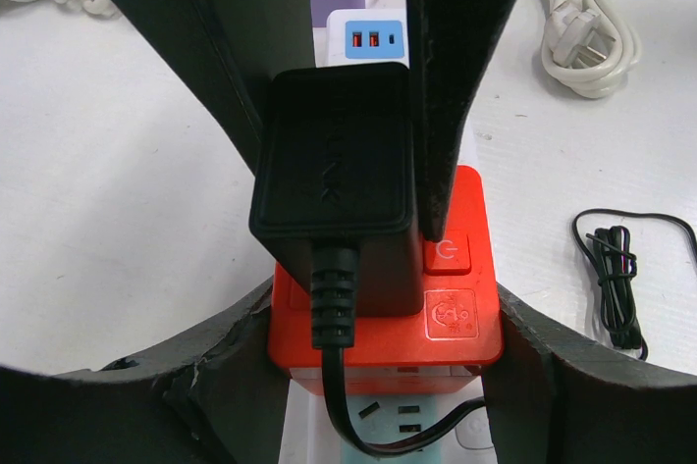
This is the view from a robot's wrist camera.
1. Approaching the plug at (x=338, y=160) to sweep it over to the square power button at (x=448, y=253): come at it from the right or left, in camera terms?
Left
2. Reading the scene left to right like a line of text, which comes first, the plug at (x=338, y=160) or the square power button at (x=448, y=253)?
The plug
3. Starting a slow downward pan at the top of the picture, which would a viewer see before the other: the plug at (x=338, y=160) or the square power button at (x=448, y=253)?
The plug
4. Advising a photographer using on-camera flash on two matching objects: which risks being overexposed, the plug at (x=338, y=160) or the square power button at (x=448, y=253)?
The plug
